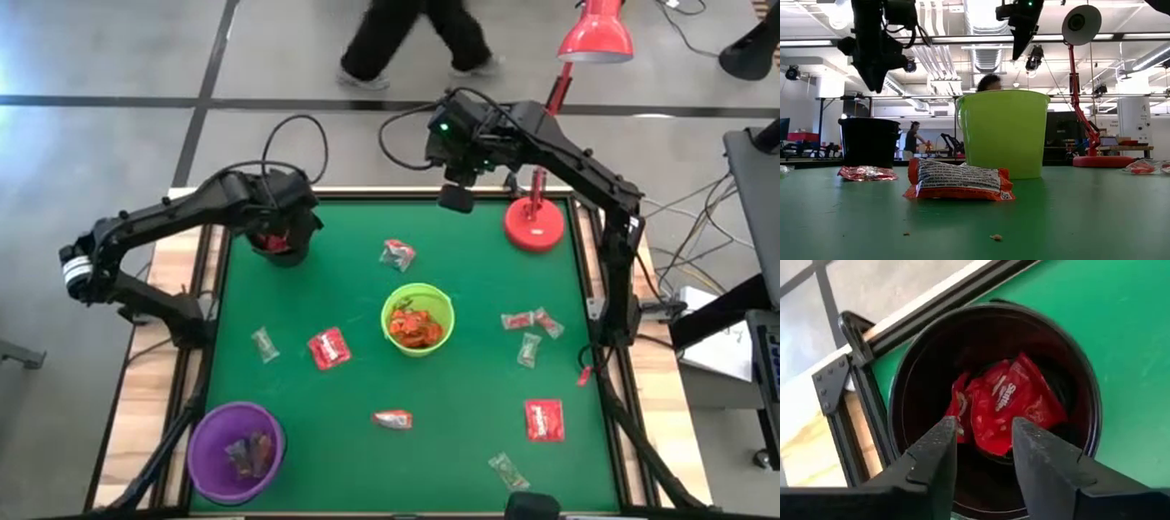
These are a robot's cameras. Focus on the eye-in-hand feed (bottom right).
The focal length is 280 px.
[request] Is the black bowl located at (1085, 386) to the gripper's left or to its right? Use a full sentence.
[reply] Measured against the claw, the black bowl located at (1085, 386) lies right.
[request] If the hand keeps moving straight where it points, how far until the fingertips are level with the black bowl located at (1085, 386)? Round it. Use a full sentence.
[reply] Ignoring sideways offset, the black bowl located at (1085, 386) is ahead of the fingertips along the gripper's pointing direction by 7 centimeters.
